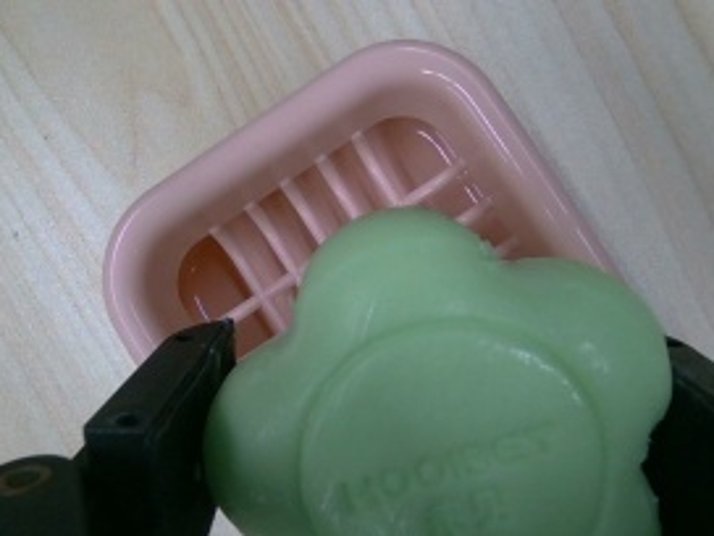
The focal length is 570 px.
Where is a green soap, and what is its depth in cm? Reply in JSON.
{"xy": [426, 440], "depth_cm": 6.7}
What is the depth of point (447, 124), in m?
0.108
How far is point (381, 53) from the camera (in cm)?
10.6
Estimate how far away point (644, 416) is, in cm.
7.2
